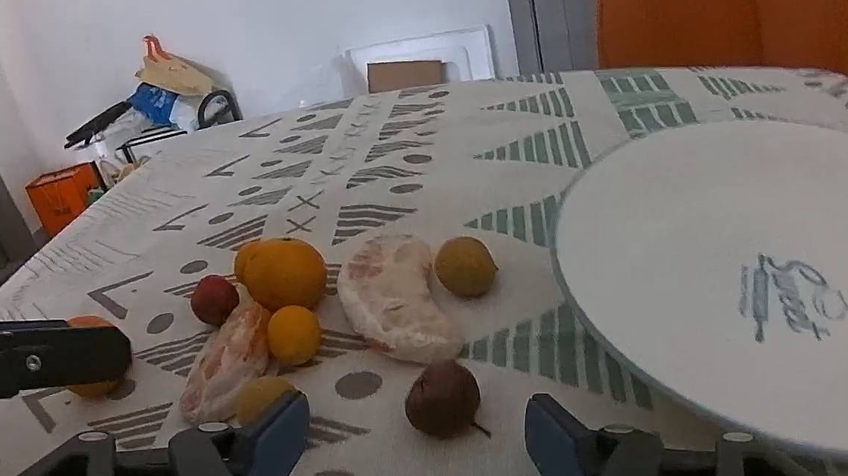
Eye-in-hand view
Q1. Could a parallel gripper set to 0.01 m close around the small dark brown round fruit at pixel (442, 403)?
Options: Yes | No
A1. No

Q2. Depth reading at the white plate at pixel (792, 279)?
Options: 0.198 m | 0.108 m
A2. 0.198 m

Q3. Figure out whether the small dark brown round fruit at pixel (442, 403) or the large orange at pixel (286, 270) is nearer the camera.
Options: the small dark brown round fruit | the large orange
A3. the small dark brown round fruit

